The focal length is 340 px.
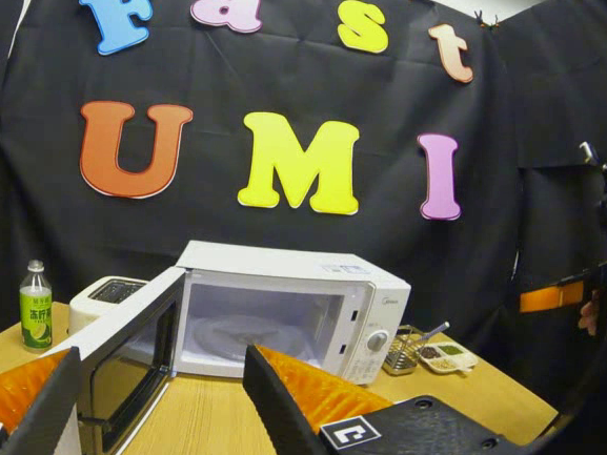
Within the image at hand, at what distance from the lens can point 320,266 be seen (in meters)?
0.626

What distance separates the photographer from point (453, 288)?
1.049 metres

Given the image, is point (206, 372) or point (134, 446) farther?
point (206, 372)

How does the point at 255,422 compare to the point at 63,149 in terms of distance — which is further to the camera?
the point at 63,149

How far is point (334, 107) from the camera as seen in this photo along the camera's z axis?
903mm

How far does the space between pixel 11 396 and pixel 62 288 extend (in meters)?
0.862

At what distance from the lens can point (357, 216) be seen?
0.929m

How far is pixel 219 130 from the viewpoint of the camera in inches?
31.94

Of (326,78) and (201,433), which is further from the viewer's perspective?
(326,78)

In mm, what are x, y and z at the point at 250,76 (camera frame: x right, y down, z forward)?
(-114, -461, 820)

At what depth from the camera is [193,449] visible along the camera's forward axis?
333mm

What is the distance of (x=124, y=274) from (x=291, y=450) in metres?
0.809

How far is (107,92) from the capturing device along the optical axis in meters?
0.706

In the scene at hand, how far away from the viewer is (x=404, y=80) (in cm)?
95.2

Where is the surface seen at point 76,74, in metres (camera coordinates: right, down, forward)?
(-0.579, -0.486, 0.666)

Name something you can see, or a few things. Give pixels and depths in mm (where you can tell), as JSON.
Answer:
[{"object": "white microwave", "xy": [294, 305]}, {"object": "swung-open microwave door", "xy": [126, 368]}, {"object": "toaster", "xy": [99, 300], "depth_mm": 432}]

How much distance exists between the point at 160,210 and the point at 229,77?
449 millimetres

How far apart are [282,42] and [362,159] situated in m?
0.435
